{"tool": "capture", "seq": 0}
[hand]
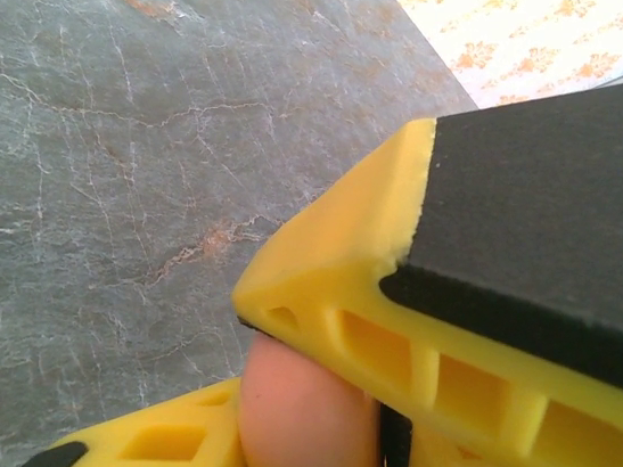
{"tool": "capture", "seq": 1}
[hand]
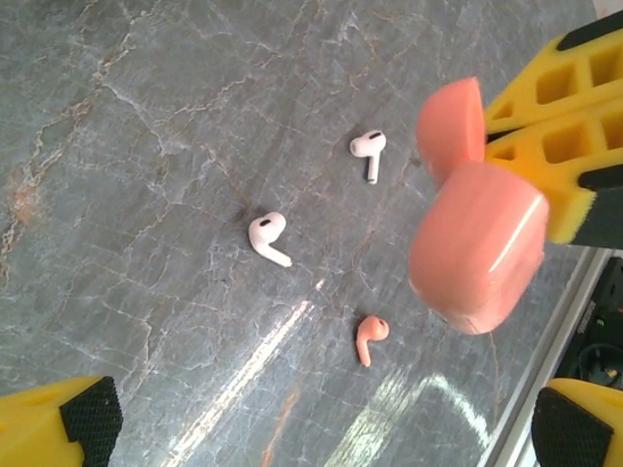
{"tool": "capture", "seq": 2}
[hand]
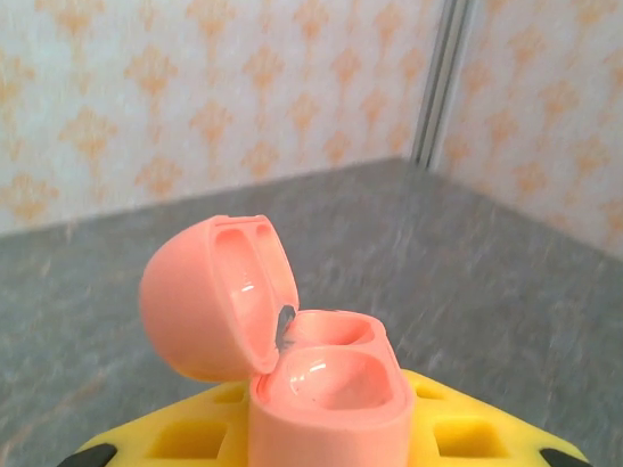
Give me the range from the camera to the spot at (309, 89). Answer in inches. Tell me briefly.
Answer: Roughly 24.9 in.
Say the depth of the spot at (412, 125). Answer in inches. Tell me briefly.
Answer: About 31.8 in from the camera.
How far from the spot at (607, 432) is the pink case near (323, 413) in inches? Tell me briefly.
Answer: Somewhere around 14.9 in.
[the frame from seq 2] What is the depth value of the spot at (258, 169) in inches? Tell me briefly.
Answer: Roughly 25.2 in from the viewpoint.
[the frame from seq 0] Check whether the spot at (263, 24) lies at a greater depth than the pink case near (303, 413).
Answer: yes
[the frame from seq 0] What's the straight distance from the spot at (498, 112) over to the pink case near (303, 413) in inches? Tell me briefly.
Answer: 2.0 in
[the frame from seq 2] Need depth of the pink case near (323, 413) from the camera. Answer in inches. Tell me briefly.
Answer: Approximately 2.0 in.
